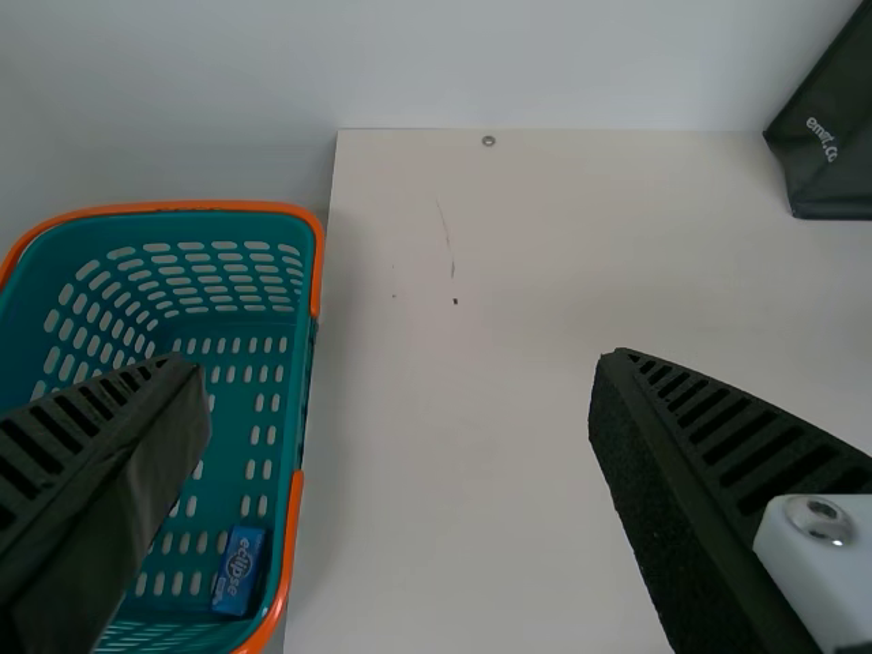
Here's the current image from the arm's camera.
Based on the photo, is the small blue box @ column 237, row 572 too wide to grip with fingers that open to 3 in?
=> no
Quick one: in the image, is the small blue box @ column 237, row 572 down or up from the basket @ column 111, row 286?
=> down
